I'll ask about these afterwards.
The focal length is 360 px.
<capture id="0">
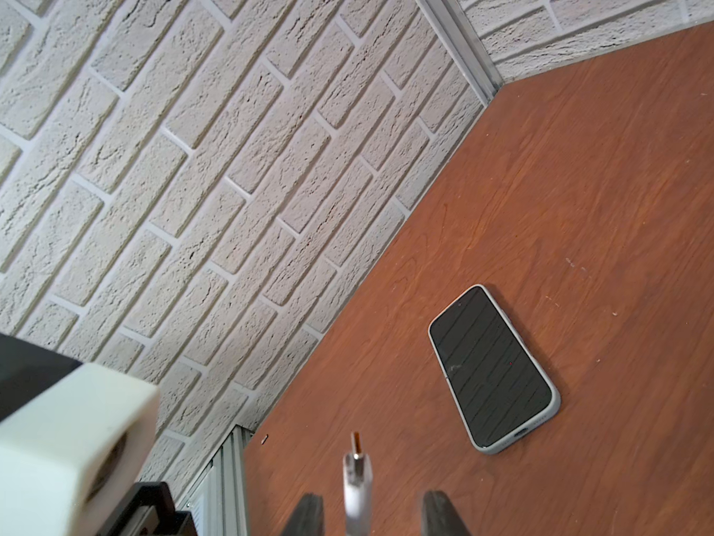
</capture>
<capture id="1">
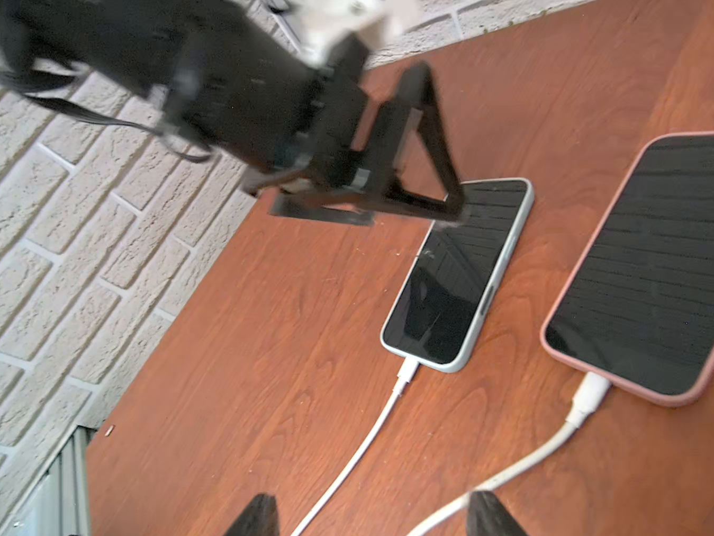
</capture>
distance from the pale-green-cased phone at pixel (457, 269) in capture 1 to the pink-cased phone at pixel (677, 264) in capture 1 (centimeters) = 13
